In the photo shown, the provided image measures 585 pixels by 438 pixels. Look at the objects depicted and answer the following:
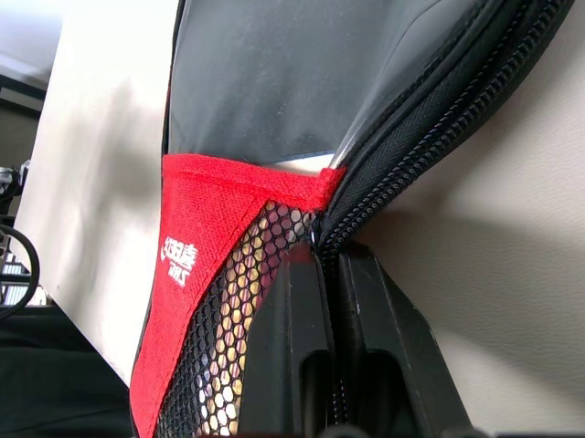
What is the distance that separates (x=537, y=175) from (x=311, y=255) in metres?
0.056

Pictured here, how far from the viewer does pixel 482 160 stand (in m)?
0.089

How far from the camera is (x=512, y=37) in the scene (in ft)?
0.227

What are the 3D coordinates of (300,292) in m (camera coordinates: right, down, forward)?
(0.002, 0.014, 0.070)

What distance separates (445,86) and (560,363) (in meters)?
0.065

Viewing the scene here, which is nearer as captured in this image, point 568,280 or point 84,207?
point 568,280

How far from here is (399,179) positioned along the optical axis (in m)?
0.078

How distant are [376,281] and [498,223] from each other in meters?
0.039

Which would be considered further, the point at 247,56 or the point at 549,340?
the point at 247,56

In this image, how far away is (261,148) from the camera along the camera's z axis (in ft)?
0.419

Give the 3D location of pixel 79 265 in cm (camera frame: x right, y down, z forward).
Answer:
(-18.3, 4.2, 31.5)

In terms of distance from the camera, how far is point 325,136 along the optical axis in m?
0.112

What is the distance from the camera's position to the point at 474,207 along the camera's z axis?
3.55 inches

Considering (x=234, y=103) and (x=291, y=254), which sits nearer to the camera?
(x=291, y=254)

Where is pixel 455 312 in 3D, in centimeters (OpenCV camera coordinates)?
(4.3, 2.4, 9.1)

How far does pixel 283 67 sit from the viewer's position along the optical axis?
5.26 inches

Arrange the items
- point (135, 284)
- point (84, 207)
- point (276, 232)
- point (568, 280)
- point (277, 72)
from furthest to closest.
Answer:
point (84, 207), point (135, 284), point (277, 72), point (276, 232), point (568, 280)

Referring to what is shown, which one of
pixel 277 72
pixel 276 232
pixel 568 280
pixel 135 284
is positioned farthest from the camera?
pixel 135 284

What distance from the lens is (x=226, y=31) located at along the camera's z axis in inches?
6.32

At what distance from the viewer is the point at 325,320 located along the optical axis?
0.214ft

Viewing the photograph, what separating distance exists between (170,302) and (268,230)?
57 mm

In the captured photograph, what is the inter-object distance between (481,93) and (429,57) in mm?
13
